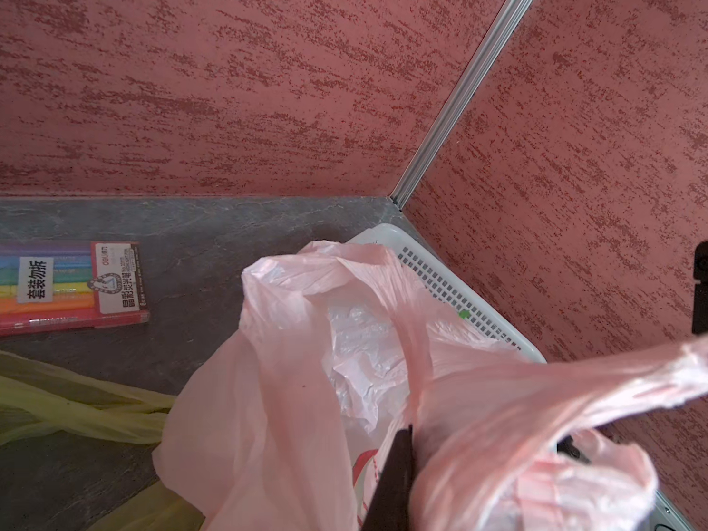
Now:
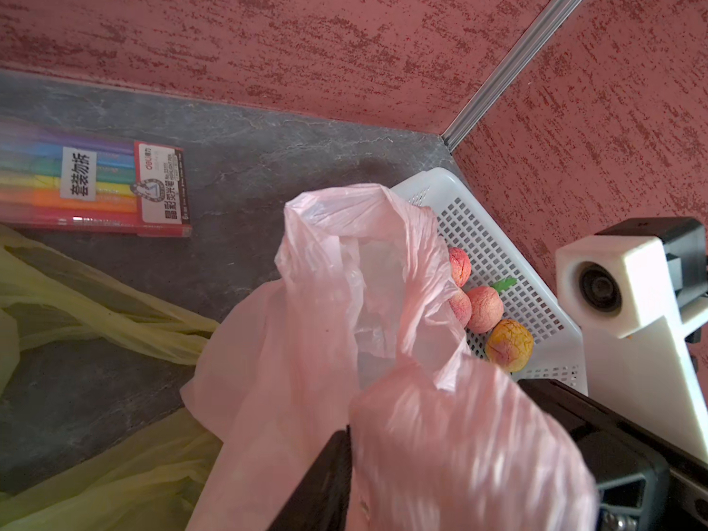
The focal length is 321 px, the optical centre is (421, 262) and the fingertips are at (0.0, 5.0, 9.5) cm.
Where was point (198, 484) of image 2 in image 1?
out of view
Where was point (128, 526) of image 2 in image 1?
out of view
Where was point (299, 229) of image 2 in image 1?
[260, 291]
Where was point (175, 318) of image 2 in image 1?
[135, 400]
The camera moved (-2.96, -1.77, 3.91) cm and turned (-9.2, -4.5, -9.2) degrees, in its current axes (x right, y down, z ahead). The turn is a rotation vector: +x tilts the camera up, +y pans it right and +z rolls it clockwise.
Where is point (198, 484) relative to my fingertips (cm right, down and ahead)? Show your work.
Same point in image 1: out of view, so can't triangulate
Depth ≈ 22.2 cm
Right of the camera ≈ -15.5 cm
Down from the camera ≈ 14.4 cm
Offset = (right, down, depth) - fingertips = (-15.5, 14.4, 22.2) - (0.0, 5.0, 9.5) = (-15.5, 9.4, 12.7) cm
Is that point where the fingertips would close? no
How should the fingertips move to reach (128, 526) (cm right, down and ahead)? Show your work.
Same point in image 1: out of view, so can't triangulate
Depth ≈ 19.4 cm
Right of the camera ≈ -17.8 cm
Down from the camera ≈ 15.0 cm
Offset = (right, down, depth) - fingertips = (-17.8, 15.0, 19.4) - (0.0, 5.0, 9.5) = (-17.8, 10.0, 9.9) cm
Is that point where the fingertips would close? no
